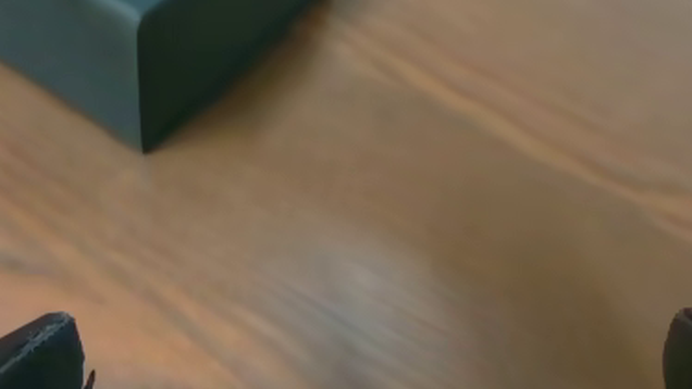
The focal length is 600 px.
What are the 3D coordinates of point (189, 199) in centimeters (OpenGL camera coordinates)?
(-6.8, -0.1, -26.7)

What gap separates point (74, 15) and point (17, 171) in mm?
75

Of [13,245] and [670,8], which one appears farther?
[670,8]

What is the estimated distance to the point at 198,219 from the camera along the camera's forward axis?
26.2 cm

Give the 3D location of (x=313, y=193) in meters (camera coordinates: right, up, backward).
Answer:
(-0.015, 0.001, -0.282)

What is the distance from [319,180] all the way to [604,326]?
14.7 centimetres

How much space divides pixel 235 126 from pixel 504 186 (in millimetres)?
140

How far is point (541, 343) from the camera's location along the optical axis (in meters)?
0.27

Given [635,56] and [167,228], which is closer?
[167,228]

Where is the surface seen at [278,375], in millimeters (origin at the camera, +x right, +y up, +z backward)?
(-25, -67, -234)

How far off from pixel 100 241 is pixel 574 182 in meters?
0.24

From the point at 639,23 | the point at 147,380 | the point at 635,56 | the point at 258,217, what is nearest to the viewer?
the point at 147,380

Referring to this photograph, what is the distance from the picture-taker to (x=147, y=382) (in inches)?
8.76

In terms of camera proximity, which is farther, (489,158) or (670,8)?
(670,8)

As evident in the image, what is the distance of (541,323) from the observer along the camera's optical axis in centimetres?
27.0

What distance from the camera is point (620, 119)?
1.186 feet

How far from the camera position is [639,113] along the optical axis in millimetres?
368

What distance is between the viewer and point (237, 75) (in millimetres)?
313

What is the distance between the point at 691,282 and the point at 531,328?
10.0 cm

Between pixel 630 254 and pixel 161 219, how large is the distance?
227 mm

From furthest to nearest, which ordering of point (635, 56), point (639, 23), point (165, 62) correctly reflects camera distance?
point (639, 23)
point (635, 56)
point (165, 62)

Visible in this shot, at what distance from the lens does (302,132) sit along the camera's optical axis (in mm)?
302

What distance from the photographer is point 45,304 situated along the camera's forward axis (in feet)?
0.75
